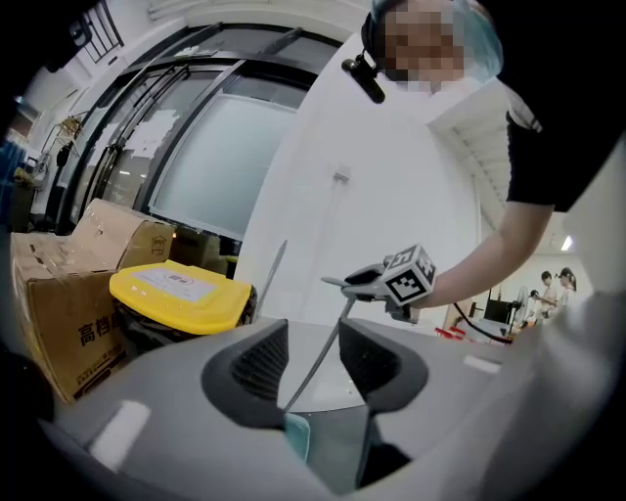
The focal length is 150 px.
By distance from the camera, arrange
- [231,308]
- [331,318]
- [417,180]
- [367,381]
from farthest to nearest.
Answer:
[417,180], [331,318], [231,308], [367,381]

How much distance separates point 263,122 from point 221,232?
95.2cm

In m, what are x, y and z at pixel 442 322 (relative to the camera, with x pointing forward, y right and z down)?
(0.996, 1.142, 0.660)

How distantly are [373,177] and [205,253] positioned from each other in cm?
140.4

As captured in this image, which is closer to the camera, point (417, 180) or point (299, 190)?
point (299, 190)

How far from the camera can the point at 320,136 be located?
2.386ft

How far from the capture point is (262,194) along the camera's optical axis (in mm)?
626

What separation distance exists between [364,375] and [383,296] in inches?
8.42

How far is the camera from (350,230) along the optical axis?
76.4 cm

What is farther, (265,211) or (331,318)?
(331,318)

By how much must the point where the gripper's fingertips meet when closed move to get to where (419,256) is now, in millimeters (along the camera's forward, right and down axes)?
(105, 164, -40)

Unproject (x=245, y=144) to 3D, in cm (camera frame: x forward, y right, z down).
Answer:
(92.7, -52.6, -79.8)

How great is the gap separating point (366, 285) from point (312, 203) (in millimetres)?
521

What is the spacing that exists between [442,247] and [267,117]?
1826mm

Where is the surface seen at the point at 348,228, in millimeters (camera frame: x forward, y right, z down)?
(761, 177, -108)

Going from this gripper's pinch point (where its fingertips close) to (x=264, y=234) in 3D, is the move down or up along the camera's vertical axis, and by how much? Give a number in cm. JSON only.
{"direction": "up", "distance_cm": 11.8}

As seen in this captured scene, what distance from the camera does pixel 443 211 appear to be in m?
1.032

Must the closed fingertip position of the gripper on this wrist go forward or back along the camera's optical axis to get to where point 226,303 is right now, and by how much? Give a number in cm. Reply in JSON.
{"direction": "forward", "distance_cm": 24.2}

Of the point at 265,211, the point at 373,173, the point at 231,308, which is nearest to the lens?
the point at 231,308

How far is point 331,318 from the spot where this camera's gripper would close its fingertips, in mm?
692

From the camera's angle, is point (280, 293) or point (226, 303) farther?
point (280, 293)

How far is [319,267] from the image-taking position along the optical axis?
71.3 cm

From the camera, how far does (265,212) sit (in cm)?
63.1

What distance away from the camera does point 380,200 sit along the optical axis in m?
0.826

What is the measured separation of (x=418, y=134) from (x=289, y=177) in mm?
1331

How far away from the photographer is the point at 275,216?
2.125 ft

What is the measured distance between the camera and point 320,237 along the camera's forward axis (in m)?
0.718
